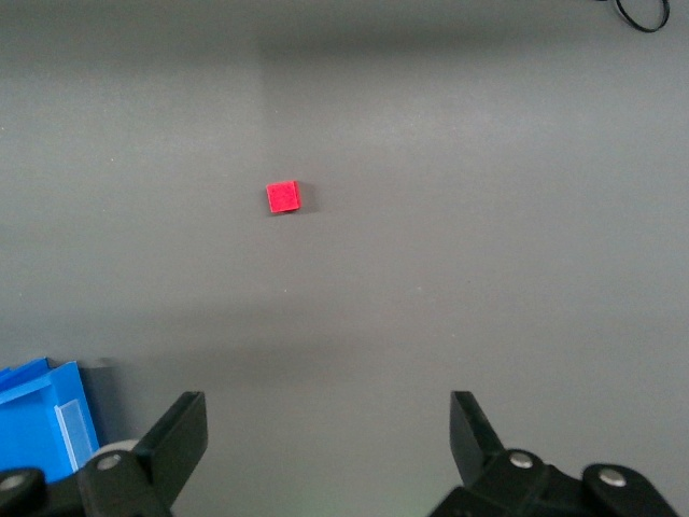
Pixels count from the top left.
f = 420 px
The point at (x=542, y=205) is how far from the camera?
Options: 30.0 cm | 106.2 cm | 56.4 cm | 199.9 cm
56.4 cm
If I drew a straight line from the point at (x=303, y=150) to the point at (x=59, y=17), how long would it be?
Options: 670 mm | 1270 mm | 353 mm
353 mm
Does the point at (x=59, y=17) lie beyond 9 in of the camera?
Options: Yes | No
Yes
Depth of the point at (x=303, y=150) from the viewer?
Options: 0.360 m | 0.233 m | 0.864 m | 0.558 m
0.558 m
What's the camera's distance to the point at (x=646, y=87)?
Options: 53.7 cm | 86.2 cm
53.7 cm
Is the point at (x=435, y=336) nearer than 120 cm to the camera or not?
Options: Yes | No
Yes
